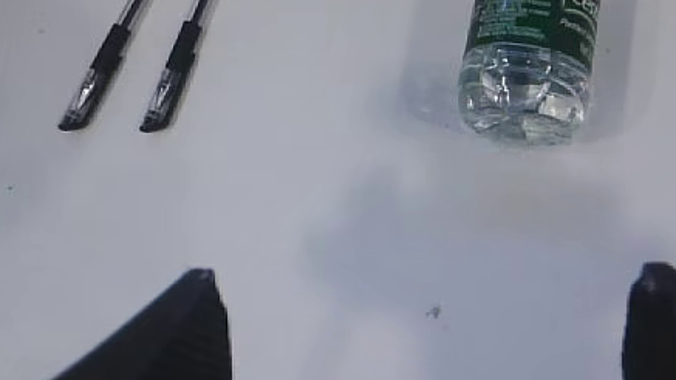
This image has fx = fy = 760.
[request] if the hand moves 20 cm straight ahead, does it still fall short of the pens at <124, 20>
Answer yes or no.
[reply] yes
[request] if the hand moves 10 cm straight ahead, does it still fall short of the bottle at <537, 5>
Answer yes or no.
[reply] yes
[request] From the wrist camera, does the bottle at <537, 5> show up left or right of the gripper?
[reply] Confirmed: right.
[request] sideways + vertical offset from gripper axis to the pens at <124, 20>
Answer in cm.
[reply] Shift 16.9 cm to the left and 5.4 cm down.
